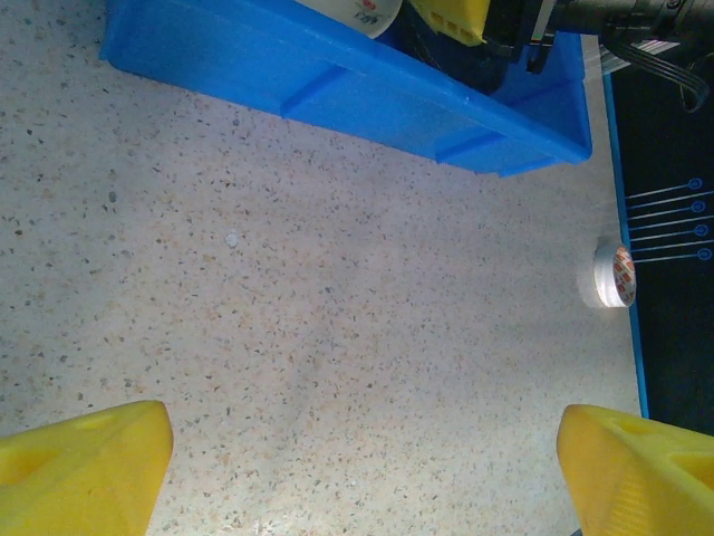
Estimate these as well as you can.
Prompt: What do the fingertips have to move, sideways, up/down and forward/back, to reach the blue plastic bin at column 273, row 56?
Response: Left by 0.043 m, up by 0.069 m, forward by 0.157 m

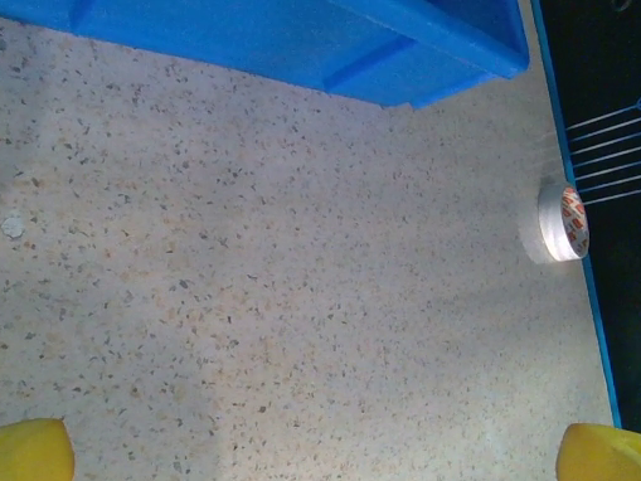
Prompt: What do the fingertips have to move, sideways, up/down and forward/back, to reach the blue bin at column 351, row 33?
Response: Right by 0.017 m, up by 0.067 m, forward by 0.195 m

